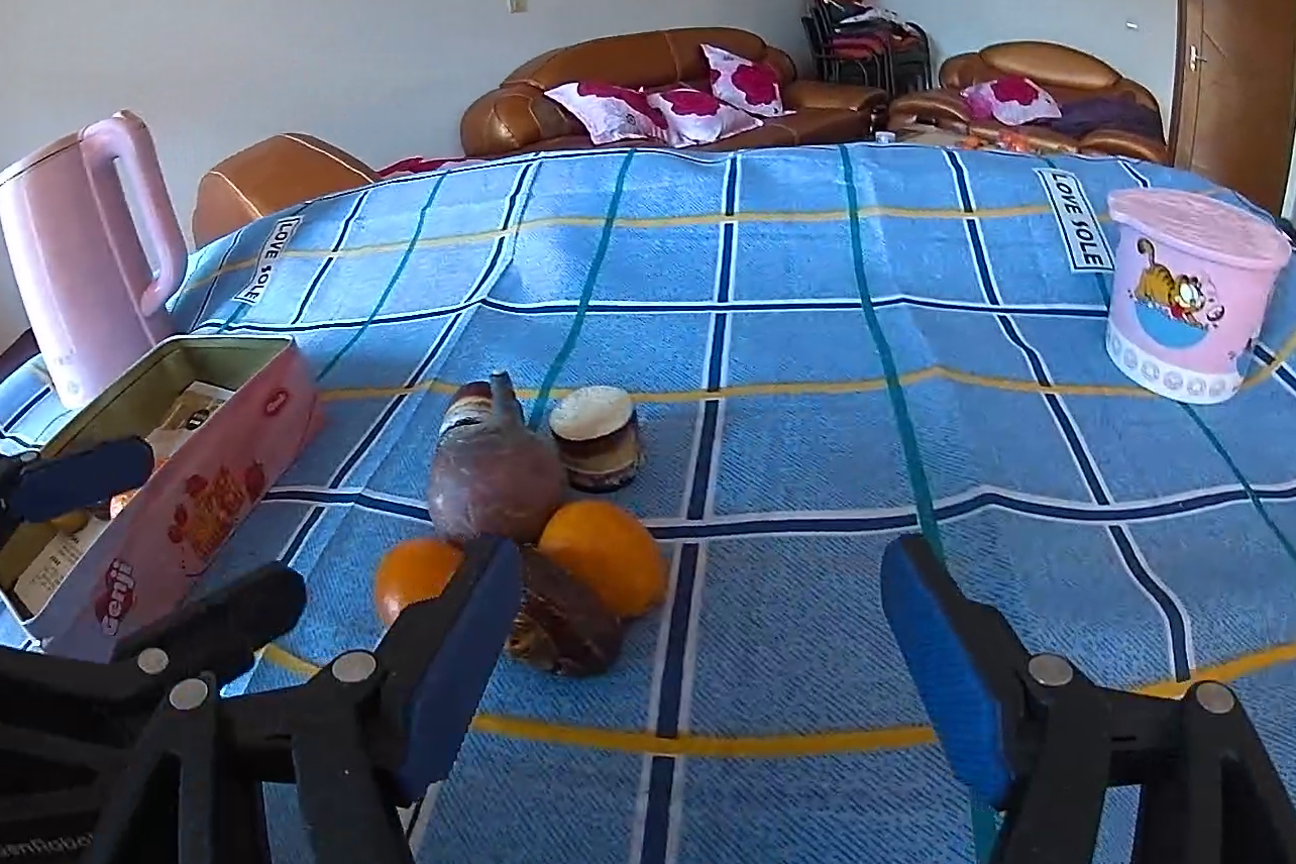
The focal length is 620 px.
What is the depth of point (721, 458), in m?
0.234
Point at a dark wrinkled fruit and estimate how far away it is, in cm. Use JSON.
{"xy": [564, 628], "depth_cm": 14.5}
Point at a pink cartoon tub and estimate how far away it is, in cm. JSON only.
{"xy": [1197, 263], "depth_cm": 20.1}
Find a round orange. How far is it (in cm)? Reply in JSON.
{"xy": [598, 541], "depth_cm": 16.8}
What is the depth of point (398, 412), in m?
0.273
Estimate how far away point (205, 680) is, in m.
0.062
